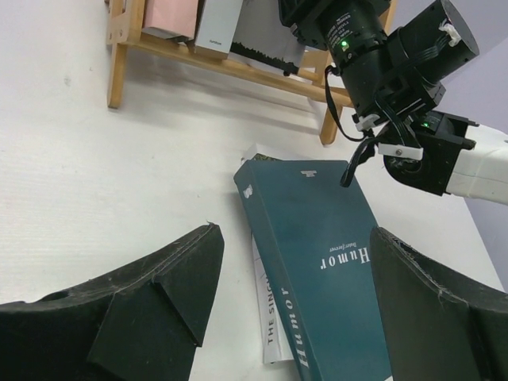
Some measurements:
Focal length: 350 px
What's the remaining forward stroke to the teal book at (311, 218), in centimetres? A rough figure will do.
15 cm.
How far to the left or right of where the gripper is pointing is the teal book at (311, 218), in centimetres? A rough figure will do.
Right by 1 cm.
